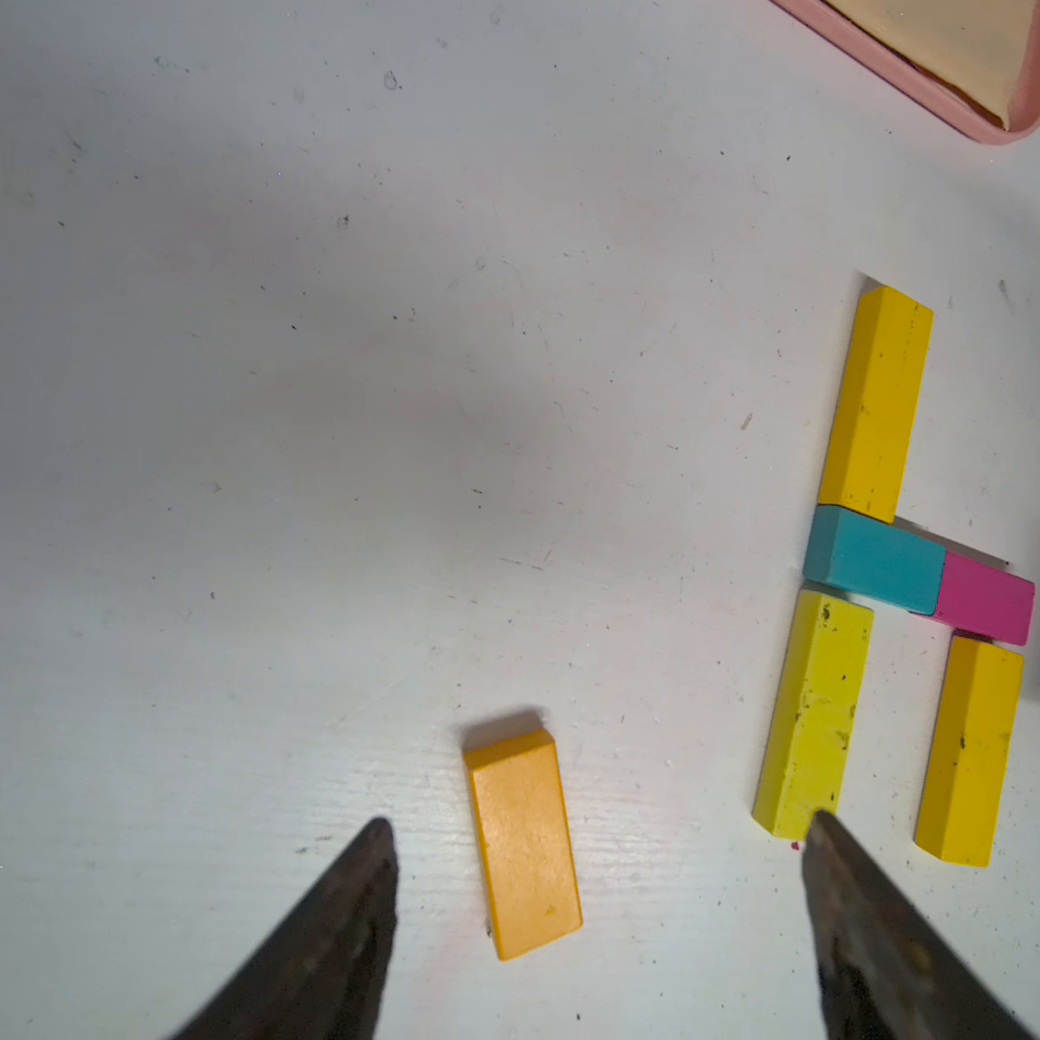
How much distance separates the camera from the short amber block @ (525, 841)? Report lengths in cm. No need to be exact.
19 centimetres
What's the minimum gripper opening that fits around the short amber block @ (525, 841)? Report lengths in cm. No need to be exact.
3 centimetres
